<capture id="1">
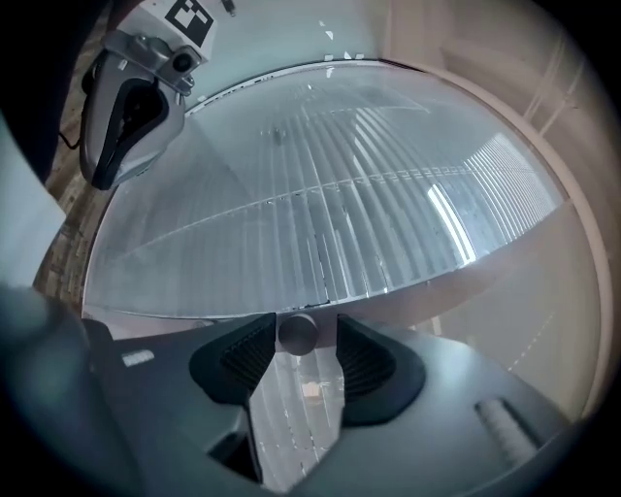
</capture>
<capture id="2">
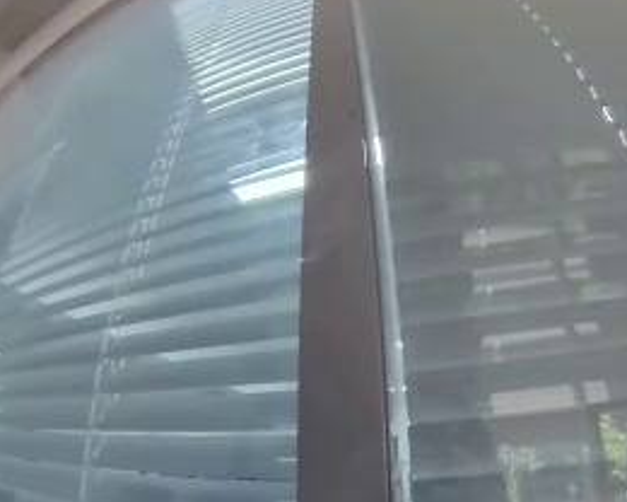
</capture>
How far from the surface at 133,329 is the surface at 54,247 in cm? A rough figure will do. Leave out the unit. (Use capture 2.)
17
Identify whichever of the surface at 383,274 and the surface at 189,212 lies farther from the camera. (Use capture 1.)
surface at 189,212
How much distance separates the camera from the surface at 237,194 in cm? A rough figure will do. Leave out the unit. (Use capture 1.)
22
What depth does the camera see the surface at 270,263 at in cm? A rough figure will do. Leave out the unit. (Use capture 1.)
17
